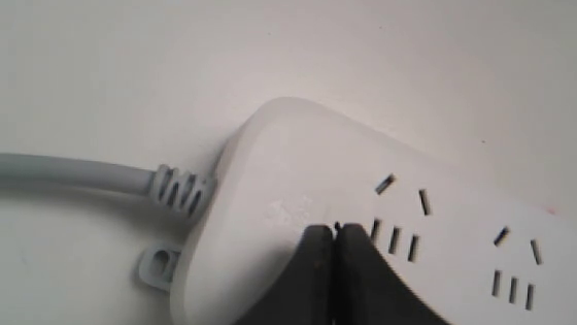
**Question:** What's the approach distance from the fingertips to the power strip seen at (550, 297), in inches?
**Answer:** 1.3 in

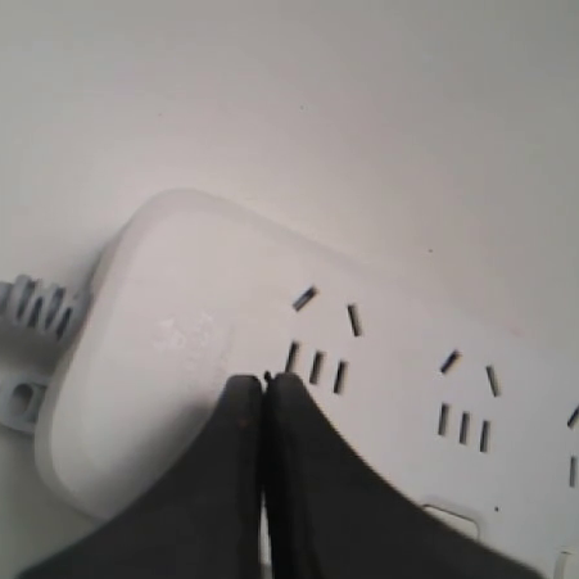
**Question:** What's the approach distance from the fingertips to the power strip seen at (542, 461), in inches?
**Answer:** 1.4 in

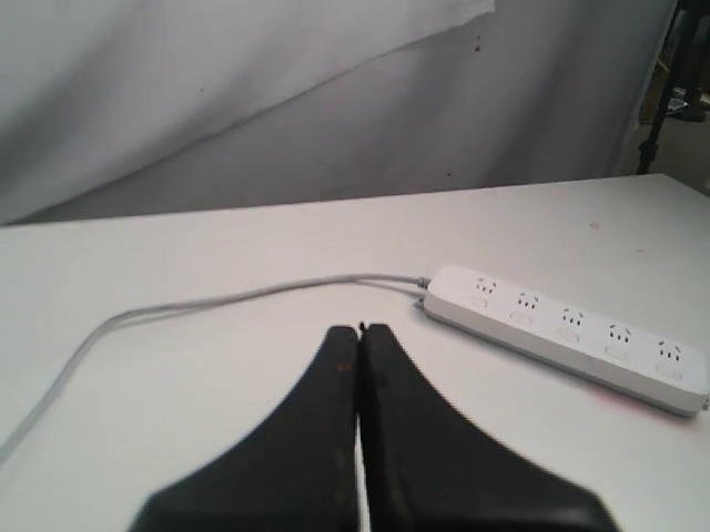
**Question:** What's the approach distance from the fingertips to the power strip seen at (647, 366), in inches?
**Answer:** 11.9 in

